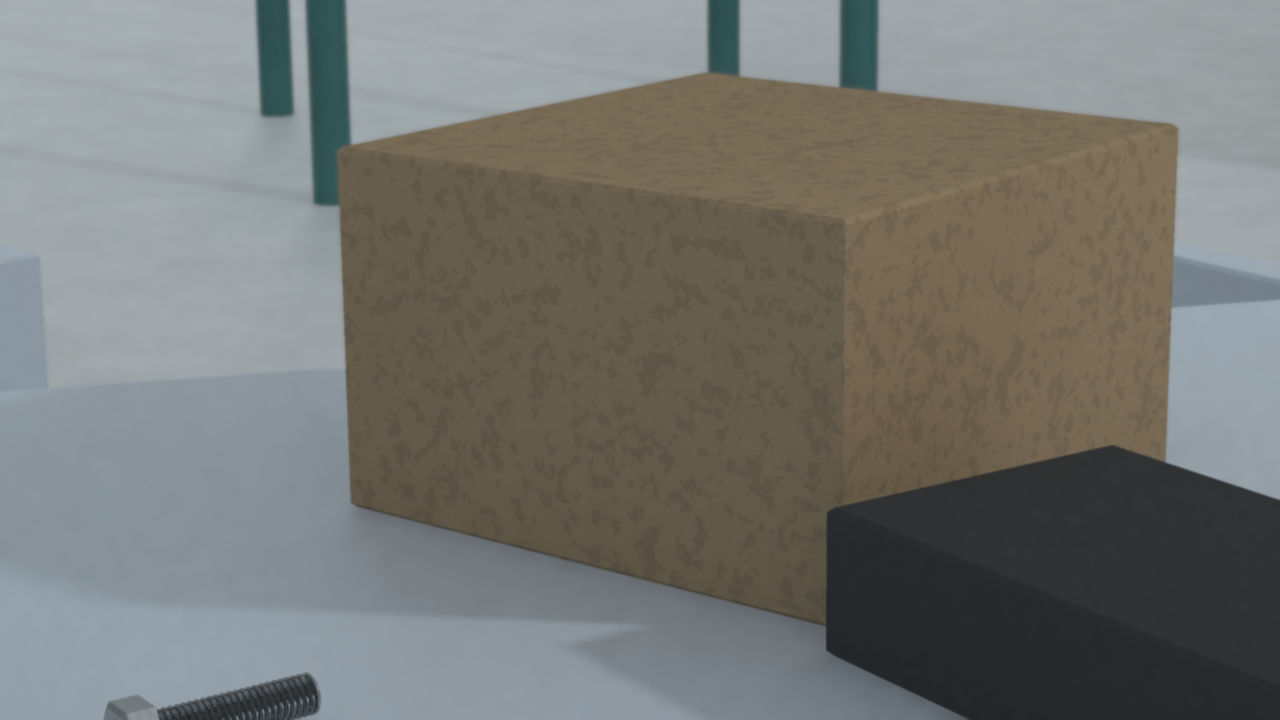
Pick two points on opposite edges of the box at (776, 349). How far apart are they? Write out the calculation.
Physical size ≈ 14.2 cm
Edges: (343, 302), (1167, 393)
Size in pixels = √((1167 - 343)² + (393 - 302)²) = 829 px
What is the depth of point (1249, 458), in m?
0.49
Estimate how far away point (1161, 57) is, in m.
2.52
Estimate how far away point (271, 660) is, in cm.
40.0
